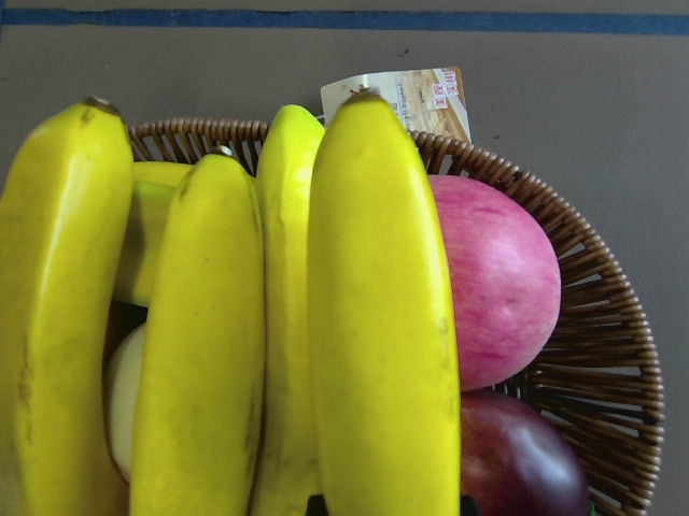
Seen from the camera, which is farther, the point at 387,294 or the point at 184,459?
the point at 184,459

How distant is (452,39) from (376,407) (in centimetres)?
21.5

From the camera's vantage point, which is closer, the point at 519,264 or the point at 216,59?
the point at 519,264

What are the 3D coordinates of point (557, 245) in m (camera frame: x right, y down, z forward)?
(0.088, -0.004, 0.208)

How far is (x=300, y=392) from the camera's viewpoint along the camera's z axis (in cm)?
15.5

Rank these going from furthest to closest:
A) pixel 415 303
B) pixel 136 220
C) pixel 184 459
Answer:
pixel 136 220, pixel 184 459, pixel 415 303

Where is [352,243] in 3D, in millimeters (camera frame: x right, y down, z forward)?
(1, -3, 109)

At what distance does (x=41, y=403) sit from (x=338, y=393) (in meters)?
0.103

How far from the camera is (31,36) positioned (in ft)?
0.939

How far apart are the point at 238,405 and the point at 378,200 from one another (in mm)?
80

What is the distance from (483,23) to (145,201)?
188mm

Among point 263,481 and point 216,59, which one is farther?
point 216,59

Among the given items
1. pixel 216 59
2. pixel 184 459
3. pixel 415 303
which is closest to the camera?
pixel 415 303

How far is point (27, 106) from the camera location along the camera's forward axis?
11.18 inches

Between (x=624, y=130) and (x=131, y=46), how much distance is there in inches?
10.41

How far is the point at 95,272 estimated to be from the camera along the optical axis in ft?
0.555

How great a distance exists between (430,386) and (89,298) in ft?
0.401

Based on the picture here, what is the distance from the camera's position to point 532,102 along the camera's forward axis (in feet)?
0.817

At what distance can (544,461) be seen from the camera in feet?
0.582

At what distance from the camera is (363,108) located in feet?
0.400

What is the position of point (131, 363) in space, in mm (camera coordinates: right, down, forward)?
(-79, 40, 183)

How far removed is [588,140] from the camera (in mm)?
245

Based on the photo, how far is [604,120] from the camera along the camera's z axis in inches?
9.62
